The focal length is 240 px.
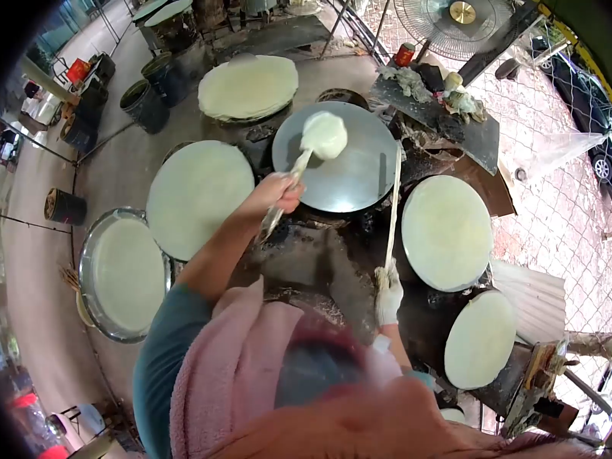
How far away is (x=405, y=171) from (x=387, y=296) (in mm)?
680

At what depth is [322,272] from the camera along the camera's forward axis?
137.5cm

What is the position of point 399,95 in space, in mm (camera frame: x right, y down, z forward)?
(335, -512, 733)

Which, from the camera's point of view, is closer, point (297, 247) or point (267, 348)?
point (267, 348)

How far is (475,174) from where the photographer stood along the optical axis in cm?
130.3

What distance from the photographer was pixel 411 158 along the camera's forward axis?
0.906 m

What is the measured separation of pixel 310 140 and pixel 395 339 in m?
0.491

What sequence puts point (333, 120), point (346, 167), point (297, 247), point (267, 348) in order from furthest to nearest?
point (297, 247), point (346, 167), point (333, 120), point (267, 348)

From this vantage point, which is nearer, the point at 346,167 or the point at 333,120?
the point at 333,120

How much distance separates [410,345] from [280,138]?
98.1cm

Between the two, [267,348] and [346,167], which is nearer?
[267,348]

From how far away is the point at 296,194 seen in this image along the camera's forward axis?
1.353 ft

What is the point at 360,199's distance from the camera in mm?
664

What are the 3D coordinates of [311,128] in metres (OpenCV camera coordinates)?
(0.008, -0.221, 0.482)

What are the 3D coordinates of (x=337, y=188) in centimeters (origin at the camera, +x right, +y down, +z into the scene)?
(9.0, -11.7, 66.7)

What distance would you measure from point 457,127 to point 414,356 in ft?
3.241

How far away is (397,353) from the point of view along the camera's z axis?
463 mm

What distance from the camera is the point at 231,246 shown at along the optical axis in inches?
15.57

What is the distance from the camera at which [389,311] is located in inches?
20.41

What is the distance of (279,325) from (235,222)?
0.183 meters

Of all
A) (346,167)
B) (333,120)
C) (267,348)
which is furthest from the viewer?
(346,167)

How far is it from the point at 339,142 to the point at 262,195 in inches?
8.76

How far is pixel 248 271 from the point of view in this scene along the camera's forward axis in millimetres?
1423
